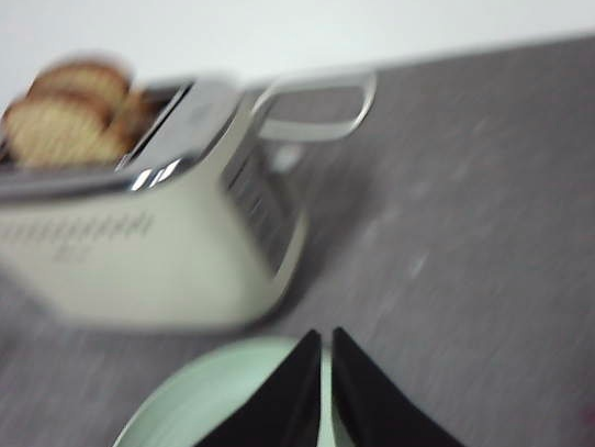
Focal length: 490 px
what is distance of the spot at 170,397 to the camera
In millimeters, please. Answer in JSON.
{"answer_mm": 378}
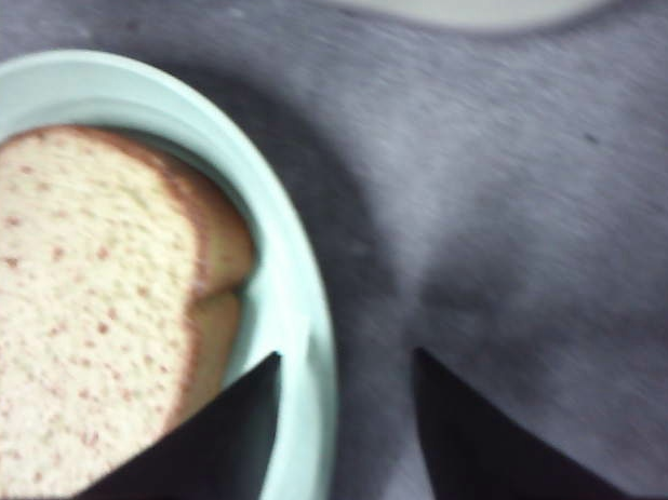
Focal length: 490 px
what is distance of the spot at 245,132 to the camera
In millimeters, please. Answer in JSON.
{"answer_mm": 155}
